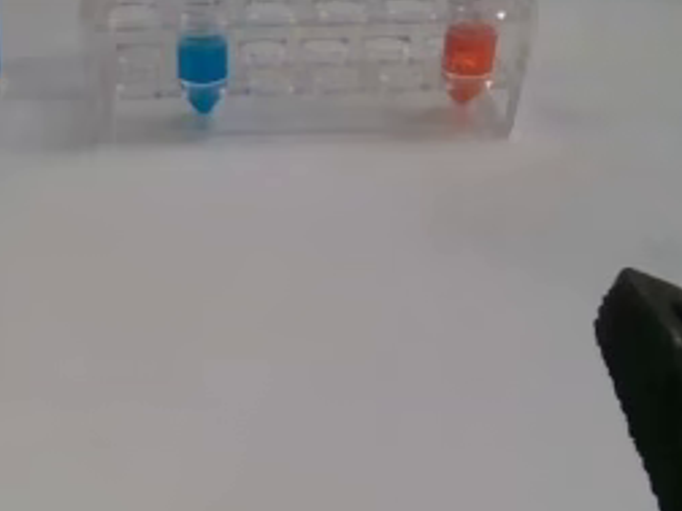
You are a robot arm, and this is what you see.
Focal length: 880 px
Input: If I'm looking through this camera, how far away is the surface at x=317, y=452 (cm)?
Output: Around 31.9 cm
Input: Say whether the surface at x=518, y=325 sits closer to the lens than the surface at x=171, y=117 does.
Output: Yes
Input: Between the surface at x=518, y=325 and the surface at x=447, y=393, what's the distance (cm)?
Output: Around 5.4 cm
